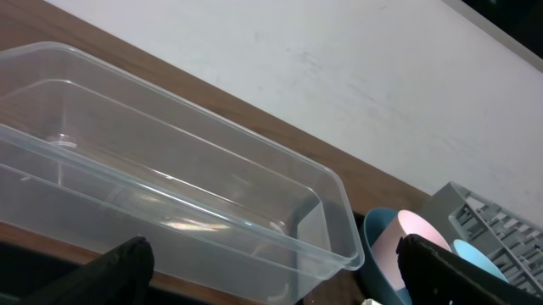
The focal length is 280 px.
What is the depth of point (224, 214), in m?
0.189
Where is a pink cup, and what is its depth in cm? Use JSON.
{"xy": [382, 248], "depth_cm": 33.6}
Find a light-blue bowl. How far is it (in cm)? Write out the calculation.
Position in the image: (468, 249)
Edge pixels: (453, 243), (501, 272)
Span in pixels = √((501 − 453)² + (272 − 243)²) = 56 px
Actual span ≈ 6.8 cm
Depth = focal length × actual span / span in pixels = 280 × 6.8 / 56 = 34.0 cm
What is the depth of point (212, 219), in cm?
18.9
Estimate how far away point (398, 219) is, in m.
0.330
